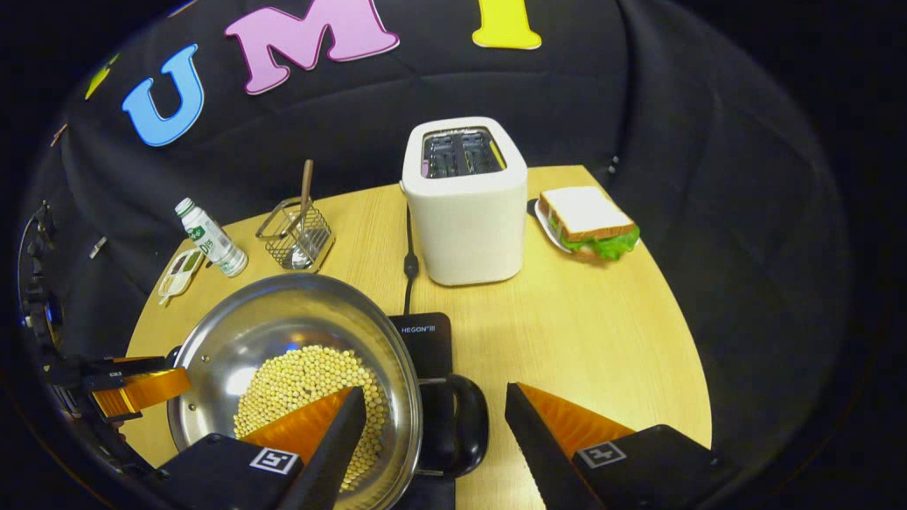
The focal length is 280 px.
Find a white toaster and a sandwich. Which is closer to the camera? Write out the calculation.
White toaster: at (466, 202), depth: about 23.7 cm
Sandwich: at (589, 225), depth: about 30.2 cm
Comparison: 23.7 < 30.2
Closer: white toaster
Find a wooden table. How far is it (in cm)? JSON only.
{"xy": [614, 333], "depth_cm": 26.3}
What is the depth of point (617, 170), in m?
0.665
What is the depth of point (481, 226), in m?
0.262
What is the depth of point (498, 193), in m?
0.229
